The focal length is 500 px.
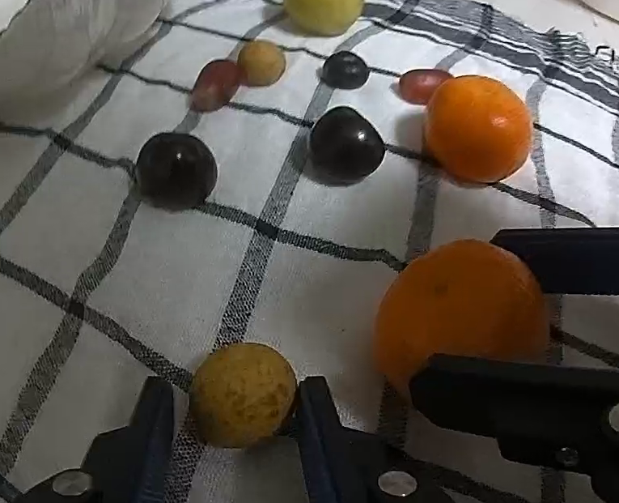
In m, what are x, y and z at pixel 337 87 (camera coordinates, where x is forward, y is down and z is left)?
(0.231, -0.078, -0.015)

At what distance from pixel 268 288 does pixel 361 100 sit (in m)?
0.115

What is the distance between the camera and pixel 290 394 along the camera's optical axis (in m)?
0.113

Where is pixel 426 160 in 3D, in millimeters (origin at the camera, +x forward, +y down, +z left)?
(200, -37, -49)

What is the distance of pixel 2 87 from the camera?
167mm

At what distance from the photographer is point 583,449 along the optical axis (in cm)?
7.2

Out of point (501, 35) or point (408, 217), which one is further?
point (501, 35)

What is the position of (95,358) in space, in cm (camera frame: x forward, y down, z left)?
(13.3, 3.1, 6.1)

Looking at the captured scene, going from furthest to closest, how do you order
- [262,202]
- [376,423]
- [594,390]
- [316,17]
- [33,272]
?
[316,17] → [262,202] → [33,272] → [376,423] → [594,390]

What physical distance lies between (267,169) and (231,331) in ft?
0.236

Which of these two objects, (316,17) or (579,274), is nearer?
(579,274)

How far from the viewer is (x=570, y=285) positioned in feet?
0.413

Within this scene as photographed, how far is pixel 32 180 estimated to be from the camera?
179 millimetres

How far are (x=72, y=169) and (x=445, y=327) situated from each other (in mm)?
155

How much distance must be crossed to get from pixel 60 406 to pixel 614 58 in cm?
38.8

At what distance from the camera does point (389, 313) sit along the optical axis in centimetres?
12.2

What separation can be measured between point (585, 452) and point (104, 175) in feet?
0.596

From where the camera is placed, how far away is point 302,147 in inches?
7.87

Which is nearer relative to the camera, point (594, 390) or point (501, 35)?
point (594, 390)

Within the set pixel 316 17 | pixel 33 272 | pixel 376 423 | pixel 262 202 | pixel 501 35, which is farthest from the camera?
pixel 501 35

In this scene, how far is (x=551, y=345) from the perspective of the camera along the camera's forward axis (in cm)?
14.7

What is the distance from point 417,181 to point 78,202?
13.0 centimetres

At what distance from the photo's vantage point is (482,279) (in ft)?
0.370
